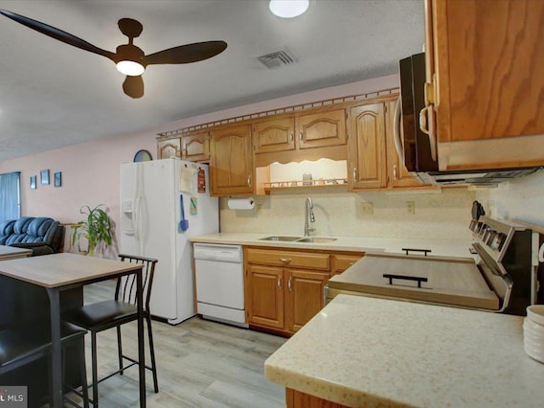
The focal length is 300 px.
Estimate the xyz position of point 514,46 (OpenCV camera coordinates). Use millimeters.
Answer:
(383, -249, 475)

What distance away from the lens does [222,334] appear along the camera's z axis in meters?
2.89

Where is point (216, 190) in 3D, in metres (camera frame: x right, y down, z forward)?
(-0.65, -0.16, 3.49)

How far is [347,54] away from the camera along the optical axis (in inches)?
95.1

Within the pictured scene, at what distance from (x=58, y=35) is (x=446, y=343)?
2187mm

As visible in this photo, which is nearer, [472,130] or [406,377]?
[472,130]

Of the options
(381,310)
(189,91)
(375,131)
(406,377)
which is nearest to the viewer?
(406,377)

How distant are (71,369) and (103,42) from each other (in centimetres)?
231

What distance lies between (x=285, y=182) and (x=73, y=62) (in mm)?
2163

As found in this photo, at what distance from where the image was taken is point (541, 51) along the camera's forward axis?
463 mm

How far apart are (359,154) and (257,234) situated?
148 cm

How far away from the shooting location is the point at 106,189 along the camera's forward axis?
5074mm

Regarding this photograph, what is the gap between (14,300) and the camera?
73.9 inches

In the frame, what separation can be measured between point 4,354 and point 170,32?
82.4 inches

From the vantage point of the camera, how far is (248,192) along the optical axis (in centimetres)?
325

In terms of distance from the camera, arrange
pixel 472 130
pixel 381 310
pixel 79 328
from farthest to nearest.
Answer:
pixel 79 328, pixel 381 310, pixel 472 130

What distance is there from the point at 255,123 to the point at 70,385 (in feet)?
8.82

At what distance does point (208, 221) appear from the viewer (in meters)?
3.58

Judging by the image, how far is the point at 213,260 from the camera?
3123 mm

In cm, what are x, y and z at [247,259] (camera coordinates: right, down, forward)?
(-24, 55, 293)

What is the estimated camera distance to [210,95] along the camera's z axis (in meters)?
3.21

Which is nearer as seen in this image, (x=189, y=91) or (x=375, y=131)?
(x=375, y=131)
